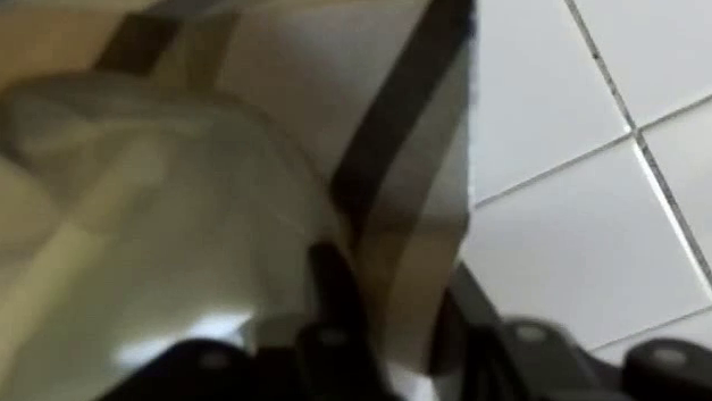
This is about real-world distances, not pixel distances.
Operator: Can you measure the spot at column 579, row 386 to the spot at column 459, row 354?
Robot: Roughly 27 millimetres.
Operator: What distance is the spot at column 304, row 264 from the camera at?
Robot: The depth is 161 millimetres.
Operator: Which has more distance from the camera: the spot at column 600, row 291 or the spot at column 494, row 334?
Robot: The spot at column 600, row 291 is the more distant one.
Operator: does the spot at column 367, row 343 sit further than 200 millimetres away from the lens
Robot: no
